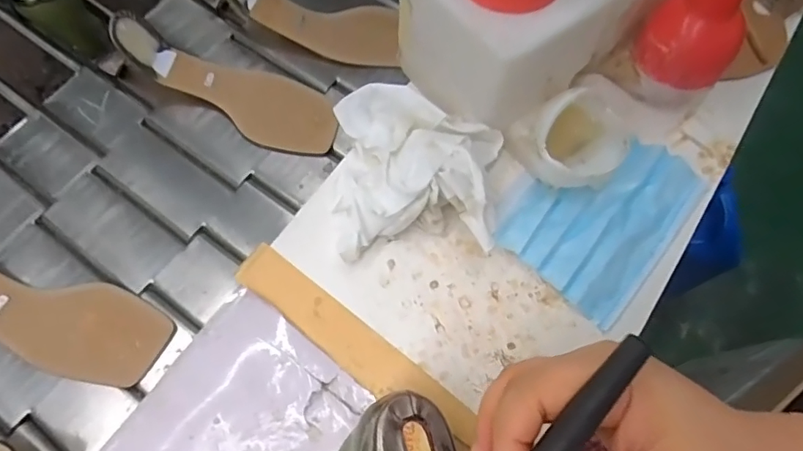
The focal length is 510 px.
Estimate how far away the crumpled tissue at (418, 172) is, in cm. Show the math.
Edge pixels: (355, 90), (355, 261)
Physical size ≈ 12.7 cm
Apparent size = 261 − 90 = 171 px
Distance from the camera = focal length × physical size ÷ apparent size = 510 × 12.7 ÷ 171 = 37.9 cm
